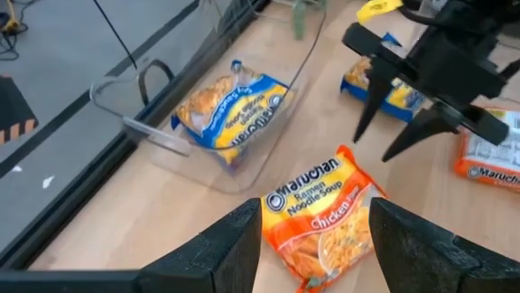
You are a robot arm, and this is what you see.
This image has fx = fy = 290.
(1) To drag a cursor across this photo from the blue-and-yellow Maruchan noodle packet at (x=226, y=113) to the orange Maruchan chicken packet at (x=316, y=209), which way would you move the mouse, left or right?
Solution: Right.
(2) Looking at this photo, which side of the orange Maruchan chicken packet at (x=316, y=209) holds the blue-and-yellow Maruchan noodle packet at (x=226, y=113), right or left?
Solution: Left.
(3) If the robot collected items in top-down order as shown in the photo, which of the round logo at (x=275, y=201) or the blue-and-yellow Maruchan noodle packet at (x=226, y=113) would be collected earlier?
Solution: The blue-and-yellow Maruchan noodle packet.
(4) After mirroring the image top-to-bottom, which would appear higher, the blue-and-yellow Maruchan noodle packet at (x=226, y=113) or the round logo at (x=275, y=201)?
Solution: The round logo.
